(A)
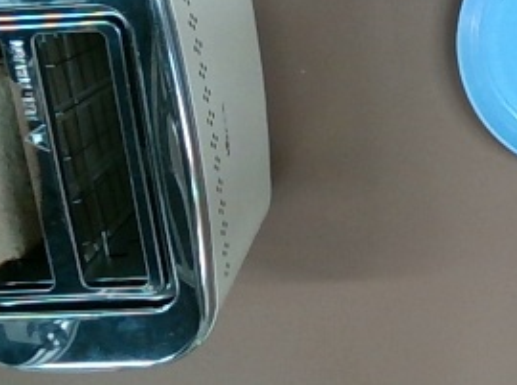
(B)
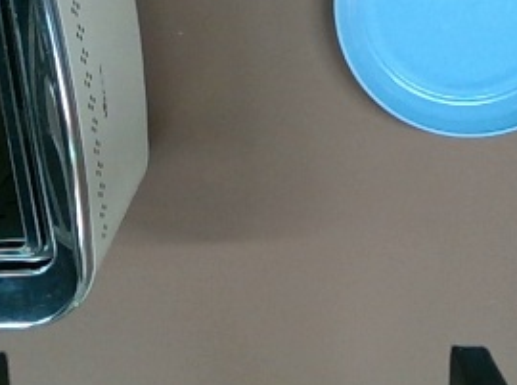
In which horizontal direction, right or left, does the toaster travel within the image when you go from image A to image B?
left
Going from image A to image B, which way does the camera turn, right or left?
right
